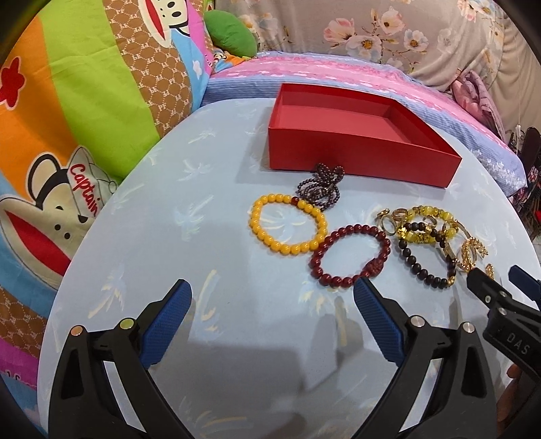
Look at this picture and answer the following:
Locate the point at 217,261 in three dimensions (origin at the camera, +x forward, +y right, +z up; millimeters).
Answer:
(148, -39, -31)

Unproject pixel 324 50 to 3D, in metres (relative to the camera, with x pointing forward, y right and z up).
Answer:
(0.870, 0.310, 0.974)

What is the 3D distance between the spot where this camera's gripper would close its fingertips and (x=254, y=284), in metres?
0.016

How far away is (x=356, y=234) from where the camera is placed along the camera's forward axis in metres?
0.163

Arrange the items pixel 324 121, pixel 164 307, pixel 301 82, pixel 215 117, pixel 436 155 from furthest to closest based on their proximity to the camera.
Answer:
pixel 301 82
pixel 215 117
pixel 324 121
pixel 436 155
pixel 164 307

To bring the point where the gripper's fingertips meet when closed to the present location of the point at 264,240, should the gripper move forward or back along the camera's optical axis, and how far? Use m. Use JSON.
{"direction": "forward", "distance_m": 0.026}

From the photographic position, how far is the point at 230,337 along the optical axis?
4.41 inches

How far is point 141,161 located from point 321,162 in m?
0.247

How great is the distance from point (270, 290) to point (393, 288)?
91 millimetres

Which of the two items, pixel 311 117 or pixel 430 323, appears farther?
pixel 311 117

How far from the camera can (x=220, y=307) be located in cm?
12.6

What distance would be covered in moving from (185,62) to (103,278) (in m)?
0.428

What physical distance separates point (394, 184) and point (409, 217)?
55 millimetres

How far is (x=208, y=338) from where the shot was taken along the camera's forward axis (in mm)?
111

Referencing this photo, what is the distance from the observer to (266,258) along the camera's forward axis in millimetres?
151

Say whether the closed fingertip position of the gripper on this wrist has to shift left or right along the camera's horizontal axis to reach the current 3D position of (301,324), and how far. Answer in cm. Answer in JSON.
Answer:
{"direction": "right", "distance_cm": 2.0}

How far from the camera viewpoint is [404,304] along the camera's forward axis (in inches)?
4.70

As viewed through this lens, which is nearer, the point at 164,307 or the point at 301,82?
the point at 164,307

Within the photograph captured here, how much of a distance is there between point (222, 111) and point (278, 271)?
13.77 inches

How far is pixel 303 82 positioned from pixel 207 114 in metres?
0.251

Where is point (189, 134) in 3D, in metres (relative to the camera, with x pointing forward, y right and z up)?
(0.296, -0.130, 0.137)

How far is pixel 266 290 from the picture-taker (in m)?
0.134

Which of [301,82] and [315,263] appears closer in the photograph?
[315,263]

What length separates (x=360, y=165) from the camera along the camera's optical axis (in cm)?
20.0

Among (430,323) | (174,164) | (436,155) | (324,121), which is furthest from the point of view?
(324,121)

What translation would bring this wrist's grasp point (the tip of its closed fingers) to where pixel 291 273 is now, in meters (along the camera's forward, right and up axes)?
(0.011, 0.015, -0.003)

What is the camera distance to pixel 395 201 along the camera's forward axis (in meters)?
0.186
